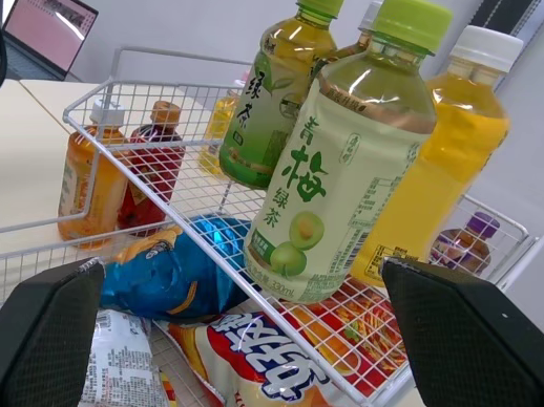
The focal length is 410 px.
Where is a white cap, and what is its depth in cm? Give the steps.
Location: (493, 49)
Edge pixels: (458, 39), (516, 56)
Span in pixels = √((516 - 458)² + (56 - 39)²) = 60 px
Physical span ≈ 3.0 cm
Depth = focal length · physical span / span in pixels = 410 · 3.0 / 60 = 20.5 cm
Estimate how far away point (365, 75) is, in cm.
17.7
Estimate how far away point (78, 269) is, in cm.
8.2
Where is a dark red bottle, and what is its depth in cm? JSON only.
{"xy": [133, 214], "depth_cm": 45.4}
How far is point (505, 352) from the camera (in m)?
0.062
